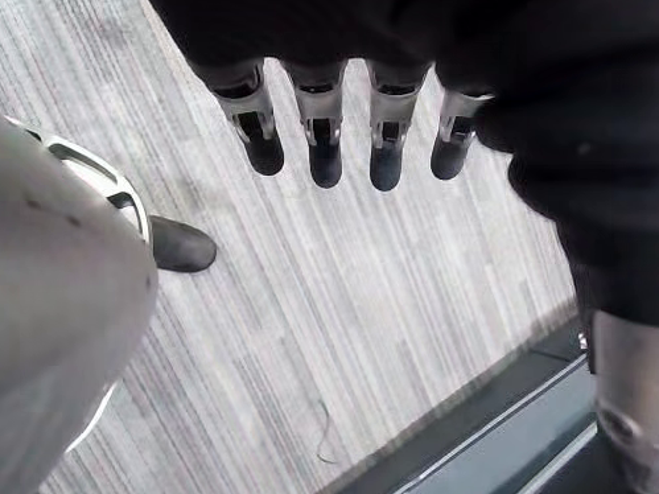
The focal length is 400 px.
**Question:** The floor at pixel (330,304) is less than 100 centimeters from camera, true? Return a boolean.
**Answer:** true

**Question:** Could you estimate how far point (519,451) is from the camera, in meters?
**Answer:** 0.593 meters

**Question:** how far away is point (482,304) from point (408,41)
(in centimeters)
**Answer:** 72.9 centimeters

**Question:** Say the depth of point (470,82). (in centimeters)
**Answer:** 6.8 centimeters

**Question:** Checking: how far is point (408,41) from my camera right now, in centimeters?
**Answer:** 7.4 centimeters

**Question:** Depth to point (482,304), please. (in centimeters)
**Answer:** 73.3 centimeters

